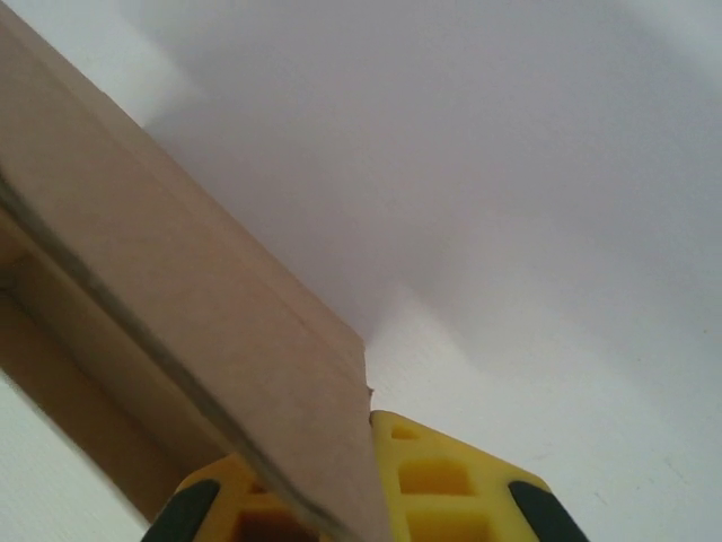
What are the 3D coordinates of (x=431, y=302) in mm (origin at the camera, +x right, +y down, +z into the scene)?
(31, 14, 201)

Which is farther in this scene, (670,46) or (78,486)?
(78,486)

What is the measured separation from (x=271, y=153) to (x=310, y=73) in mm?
41

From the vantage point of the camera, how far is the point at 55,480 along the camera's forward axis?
22.8 cm

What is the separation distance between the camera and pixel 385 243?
0.203 meters

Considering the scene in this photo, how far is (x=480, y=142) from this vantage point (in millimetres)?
196

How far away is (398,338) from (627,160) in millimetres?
126

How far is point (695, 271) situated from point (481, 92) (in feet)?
0.394

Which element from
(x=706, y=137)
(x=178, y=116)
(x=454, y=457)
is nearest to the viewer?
(x=454, y=457)

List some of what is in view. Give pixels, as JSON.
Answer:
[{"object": "paper box", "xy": [193, 306]}]

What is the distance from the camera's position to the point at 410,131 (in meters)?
0.200

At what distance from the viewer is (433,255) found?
0.200 meters

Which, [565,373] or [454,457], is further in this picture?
[565,373]

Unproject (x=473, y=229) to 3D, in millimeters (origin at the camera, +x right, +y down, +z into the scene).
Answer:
(49, -18, 197)

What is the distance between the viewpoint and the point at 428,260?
20.0 cm

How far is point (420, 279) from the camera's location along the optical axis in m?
0.201

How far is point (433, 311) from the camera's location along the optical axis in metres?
0.201

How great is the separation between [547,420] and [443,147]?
0.131 m
